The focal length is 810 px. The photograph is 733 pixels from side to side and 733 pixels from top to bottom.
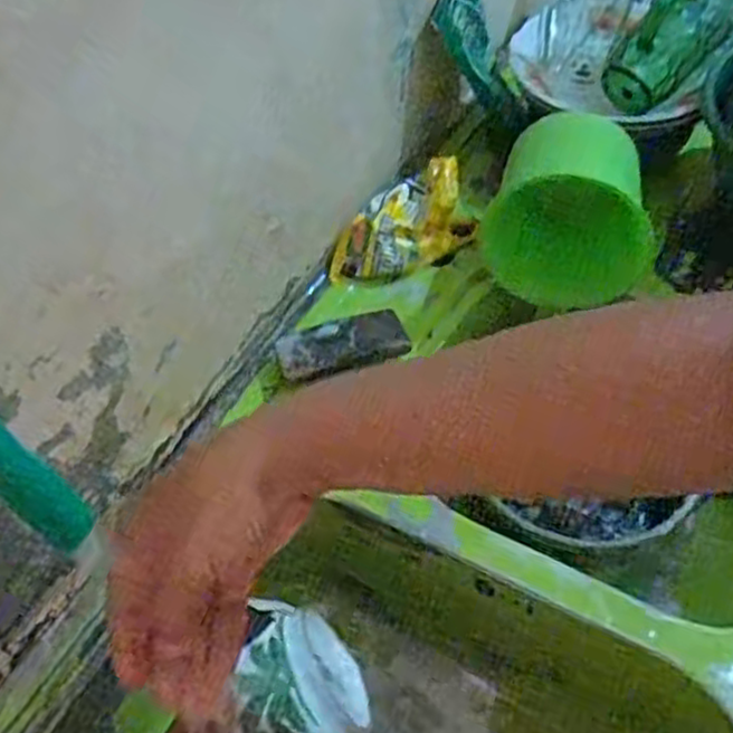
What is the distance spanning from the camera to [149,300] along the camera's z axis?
0.524 m

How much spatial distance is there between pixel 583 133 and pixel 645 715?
0.486m

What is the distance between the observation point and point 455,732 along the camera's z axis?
2.153ft

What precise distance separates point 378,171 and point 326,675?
1.524ft

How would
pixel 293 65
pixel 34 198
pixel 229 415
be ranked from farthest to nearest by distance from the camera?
pixel 229 415 > pixel 293 65 > pixel 34 198

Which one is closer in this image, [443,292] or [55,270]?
[55,270]

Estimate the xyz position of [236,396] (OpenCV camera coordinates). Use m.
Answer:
(-0.104, 0.022, 0.657)

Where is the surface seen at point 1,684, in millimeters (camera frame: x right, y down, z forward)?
(-228, 197, 534)

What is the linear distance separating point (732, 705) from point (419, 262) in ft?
1.348

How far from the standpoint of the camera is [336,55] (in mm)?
648

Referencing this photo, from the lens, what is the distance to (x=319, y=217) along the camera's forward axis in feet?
2.249

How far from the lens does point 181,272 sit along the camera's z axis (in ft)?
1.800

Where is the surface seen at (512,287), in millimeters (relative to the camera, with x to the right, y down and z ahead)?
(132, -72, 725)

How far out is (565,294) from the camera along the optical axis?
714mm

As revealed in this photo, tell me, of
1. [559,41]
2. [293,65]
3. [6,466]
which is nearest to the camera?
[6,466]

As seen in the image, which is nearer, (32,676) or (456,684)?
(32,676)

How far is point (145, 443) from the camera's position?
0.593 m

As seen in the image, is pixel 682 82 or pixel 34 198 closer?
pixel 34 198

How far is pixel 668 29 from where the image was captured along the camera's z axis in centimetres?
73.4

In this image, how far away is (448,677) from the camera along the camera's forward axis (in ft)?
2.196

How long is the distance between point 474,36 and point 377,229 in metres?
0.245

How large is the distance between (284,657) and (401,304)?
32.8 cm

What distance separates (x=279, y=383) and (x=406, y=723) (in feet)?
0.936
